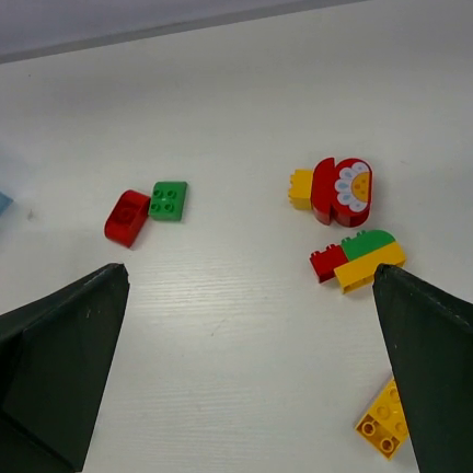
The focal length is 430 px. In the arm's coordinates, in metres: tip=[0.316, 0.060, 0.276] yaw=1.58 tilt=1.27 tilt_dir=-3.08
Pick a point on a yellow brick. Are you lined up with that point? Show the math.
Yellow brick: pixel (355, 274)
Going straight down, the gripper lands at: (307, 352)
Error right in the image ≈ 0.050 m
Error up in the image ≈ 0.065 m
Image right, in the arm's axes = (cos(yaw), sin(yaw)) = (cos(1.58), sin(1.58)) = (-0.009, 1.000)
Image up, in the arm's axes = (-sin(yaw), cos(yaw)) = (-1.000, -0.009)
Move = error right · image right + error up · image up = 0.050 · (-0.009, 1.000) + 0.065 · (-1.000, -0.009) = (-0.065, 0.049) m
Target = tip + move = (0.316, 0.060) + (-0.065, 0.049) = (0.251, 0.109) m
Length of the move = √((-0.065)² + 0.049²) = 0.081 m
Lined up (within 0.02 m)? 0.081 ≥ 0.02, so no
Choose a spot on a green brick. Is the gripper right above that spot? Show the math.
Green brick: pixel (168, 200)
Going straight down, the gripper lands at: (307, 352)
Error right in the image ≈ -0.141 m
Error up in the image ≈ 0.159 m
Image right, in the arm's axes = (cos(yaw), sin(yaw)) = (cos(1.58), sin(1.58)) = (-0.009, 1.000)
Image up, in the arm's axes = (-sin(yaw), cos(yaw)) = (-1.000, -0.009)
Move = error right · image right + error up · image up = -0.141 · (-0.009, 1.000) + 0.159 · (-1.000, -0.009) = (-0.158, -0.142) m
Target = tip + move = (0.316, 0.060) + (-0.158, -0.142) = (0.158, -0.082) m
Length of the move = √((-0.158)² + (-0.142)²) = 0.212 m
Lined up (within 0.02 m)? 0.212 ≥ 0.02, so no
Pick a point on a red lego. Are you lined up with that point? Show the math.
Red lego: pixel (128, 215)
Going straight down, the gripper lands at: (307, 352)
Error right in the image ≈ -0.185 m
Error up in the image ≈ 0.146 m
Image right, in the arm's axes = (cos(yaw), sin(yaw)) = (cos(1.58), sin(1.58)) = (-0.009, 1.000)
Image up, in the arm's axes = (-sin(yaw), cos(yaw)) = (-1.000, -0.009)
Move = error right · image right + error up · image up = -0.185 · (-0.009, 1.000) + 0.146 · (-1.000, -0.009) = (-0.144, -0.186) m
Target = tip + move = (0.316, 0.060) + (-0.144, -0.186) = (0.172, -0.126) m
Length of the move = √((-0.144)² + (-0.186)²) = 0.235 m
Lined up (within 0.02 m)? 0.235 ≥ 0.02, so no
